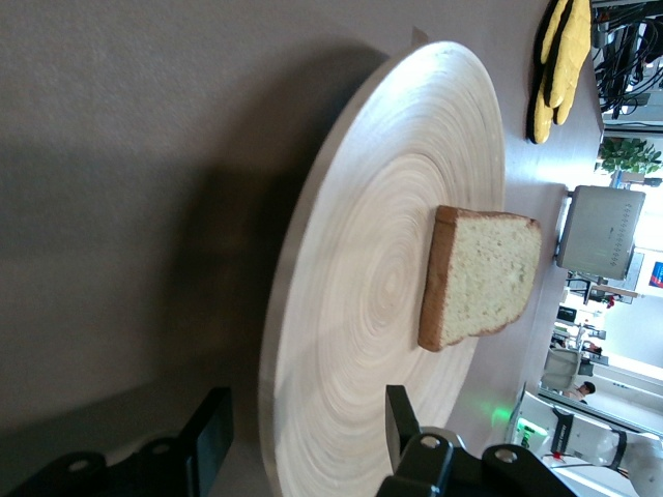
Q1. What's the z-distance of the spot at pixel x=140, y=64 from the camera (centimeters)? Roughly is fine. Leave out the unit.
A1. 12

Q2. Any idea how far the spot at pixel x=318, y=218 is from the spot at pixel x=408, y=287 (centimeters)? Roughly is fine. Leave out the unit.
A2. 16

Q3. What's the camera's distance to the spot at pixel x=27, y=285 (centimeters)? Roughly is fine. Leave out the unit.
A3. 11

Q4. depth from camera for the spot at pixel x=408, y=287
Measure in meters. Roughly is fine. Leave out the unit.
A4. 0.30

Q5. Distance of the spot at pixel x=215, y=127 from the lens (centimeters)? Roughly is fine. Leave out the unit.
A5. 15

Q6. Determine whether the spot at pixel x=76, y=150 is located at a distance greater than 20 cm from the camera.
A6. no

